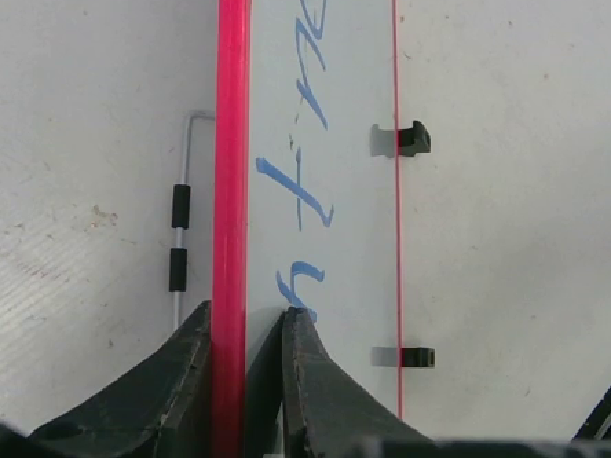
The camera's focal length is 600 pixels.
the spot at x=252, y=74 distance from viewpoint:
12.9 centimetres
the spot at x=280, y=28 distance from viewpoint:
15.3 centimetres
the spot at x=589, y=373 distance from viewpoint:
48.8 centimetres
